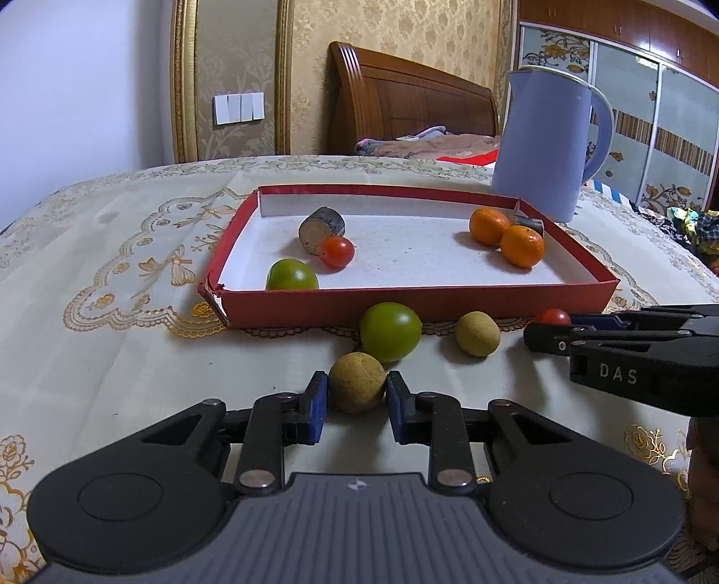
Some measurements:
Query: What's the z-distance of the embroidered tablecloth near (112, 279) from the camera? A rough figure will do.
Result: Its depth is about 24 centimetres.
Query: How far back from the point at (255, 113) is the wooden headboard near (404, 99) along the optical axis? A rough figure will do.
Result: I'd say 44 centimetres.
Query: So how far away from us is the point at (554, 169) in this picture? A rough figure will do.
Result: It's 40 centimetres away.
